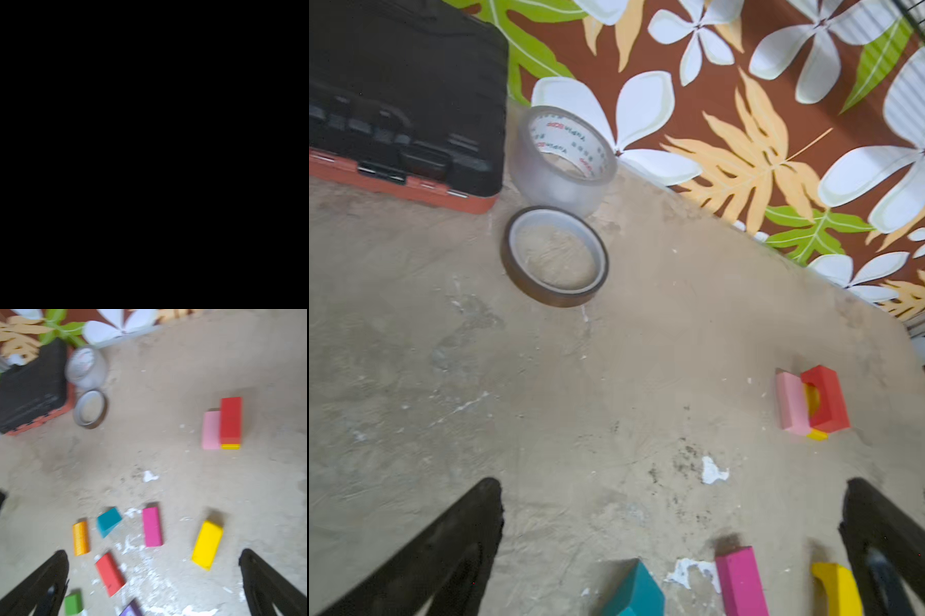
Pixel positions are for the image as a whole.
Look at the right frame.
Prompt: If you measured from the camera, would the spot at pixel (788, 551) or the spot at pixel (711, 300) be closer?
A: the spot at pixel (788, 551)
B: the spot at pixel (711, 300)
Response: A

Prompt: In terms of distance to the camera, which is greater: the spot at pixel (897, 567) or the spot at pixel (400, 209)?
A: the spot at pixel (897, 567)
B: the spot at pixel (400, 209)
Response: B

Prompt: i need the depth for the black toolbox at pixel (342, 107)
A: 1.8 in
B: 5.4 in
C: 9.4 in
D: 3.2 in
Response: C

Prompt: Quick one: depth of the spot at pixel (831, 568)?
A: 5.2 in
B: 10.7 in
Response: B

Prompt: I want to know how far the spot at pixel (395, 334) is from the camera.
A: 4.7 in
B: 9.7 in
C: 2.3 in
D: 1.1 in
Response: B

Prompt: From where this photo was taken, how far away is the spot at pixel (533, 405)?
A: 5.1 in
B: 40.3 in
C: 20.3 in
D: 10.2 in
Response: D

